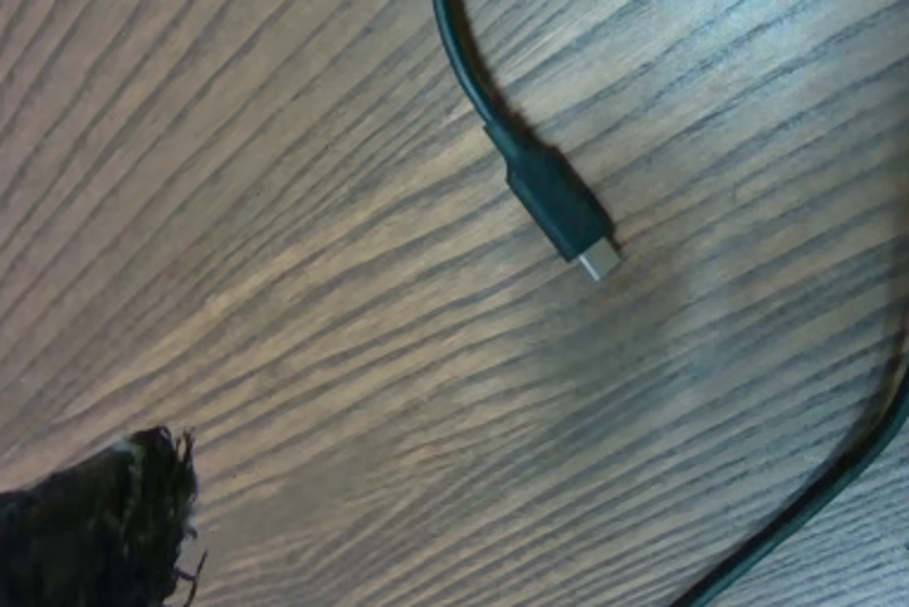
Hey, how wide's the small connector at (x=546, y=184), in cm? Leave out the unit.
1.3
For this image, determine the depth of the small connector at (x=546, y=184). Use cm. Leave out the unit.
16.8
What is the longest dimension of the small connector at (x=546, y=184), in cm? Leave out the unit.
3.8
